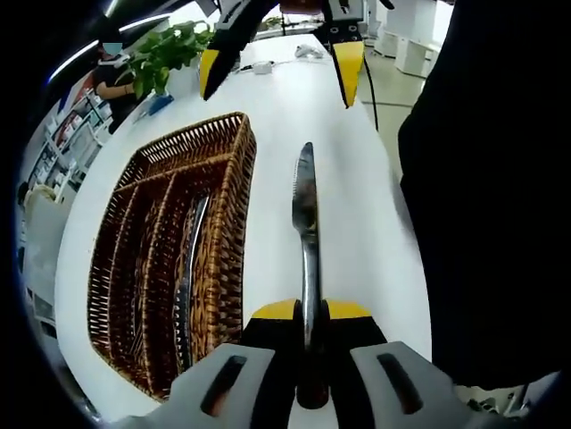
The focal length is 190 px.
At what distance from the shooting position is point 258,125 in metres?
0.284

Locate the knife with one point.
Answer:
(306,210)

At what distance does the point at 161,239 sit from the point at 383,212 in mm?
239

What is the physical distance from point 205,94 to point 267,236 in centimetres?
15.1

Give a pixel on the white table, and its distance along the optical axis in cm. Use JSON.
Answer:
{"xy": [357, 179], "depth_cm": 21.3}

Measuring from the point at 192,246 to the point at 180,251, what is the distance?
0.020 metres

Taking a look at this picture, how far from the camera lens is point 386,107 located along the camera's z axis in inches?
59.88

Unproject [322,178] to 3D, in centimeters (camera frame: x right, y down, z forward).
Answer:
(2.2, -4.9, 21.7)

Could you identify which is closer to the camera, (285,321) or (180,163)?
(285,321)

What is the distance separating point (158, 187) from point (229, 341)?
216 millimetres

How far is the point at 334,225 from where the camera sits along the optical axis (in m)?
0.188

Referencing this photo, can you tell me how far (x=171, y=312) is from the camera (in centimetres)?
14.6

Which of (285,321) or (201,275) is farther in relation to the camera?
(201,275)

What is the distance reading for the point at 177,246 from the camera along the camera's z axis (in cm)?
18.0

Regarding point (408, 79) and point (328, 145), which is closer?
point (328, 145)

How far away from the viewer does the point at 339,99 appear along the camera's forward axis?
310 millimetres

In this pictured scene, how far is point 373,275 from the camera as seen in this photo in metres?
0.161

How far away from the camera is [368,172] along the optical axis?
0.713 ft

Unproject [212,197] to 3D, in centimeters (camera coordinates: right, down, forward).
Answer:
(-11.1, -2.7, 21.1)
